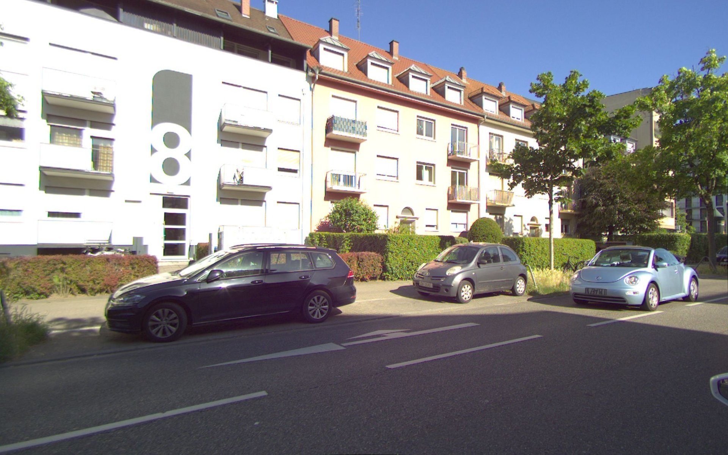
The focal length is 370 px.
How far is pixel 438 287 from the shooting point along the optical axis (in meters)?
9.68

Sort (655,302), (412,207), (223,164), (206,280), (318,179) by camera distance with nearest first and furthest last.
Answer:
1. (206,280)
2. (655,302)
3. (223,164)
4. (318,179)
5. (412,207)

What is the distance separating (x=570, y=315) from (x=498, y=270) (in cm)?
293

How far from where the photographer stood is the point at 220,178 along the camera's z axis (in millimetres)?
17948

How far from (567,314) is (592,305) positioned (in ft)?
5.10

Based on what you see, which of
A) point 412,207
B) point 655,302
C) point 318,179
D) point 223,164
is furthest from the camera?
point 412,207

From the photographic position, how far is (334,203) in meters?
19.5

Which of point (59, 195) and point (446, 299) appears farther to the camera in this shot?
point (59, 195)

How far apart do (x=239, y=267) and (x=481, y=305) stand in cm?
581

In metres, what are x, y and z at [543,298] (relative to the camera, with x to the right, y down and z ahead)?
(4.95, 1.83, 10.47)

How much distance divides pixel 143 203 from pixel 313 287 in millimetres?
12726

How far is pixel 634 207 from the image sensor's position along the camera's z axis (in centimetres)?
2979

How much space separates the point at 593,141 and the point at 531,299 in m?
5.43

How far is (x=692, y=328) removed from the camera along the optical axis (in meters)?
6.33

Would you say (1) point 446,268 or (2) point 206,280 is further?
(1) point 446,268

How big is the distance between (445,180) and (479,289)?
16.9 m

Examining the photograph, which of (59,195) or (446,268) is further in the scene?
(59,195)

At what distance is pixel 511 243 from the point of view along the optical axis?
60.6 ft

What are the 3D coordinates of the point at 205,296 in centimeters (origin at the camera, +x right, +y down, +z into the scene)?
(-268, 105, 620)

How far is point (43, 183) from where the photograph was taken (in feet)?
48.2

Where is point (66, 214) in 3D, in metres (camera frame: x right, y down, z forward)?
(-12.43, -0.61, 15.48)

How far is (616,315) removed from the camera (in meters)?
7.52

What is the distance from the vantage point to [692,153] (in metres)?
20.0
